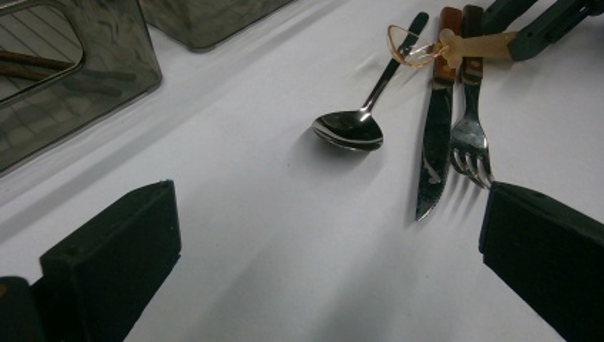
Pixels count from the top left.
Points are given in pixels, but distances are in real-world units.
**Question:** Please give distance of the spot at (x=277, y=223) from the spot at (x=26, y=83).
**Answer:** 16.1 cm

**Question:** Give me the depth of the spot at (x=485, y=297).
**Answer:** 12.8 cm

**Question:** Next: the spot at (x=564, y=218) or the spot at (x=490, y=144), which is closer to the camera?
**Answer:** the spot at (x=564, y=218)

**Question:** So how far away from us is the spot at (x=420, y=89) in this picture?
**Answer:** 20.1 cm

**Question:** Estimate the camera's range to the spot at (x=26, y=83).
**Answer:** 17.0 cm

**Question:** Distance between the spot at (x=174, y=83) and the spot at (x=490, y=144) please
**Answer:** 19.1 cm

